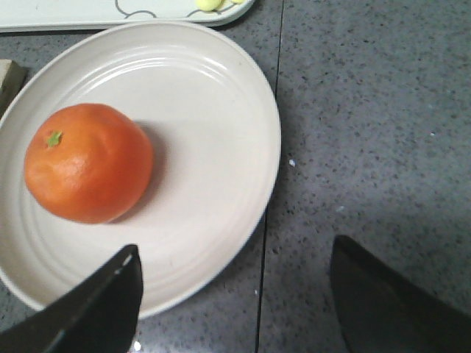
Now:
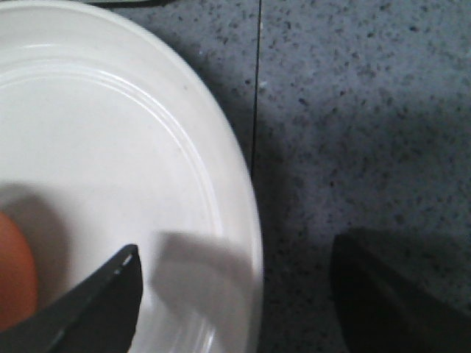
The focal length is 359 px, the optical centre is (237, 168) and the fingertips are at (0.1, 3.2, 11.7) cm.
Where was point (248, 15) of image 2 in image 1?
[273, 35]
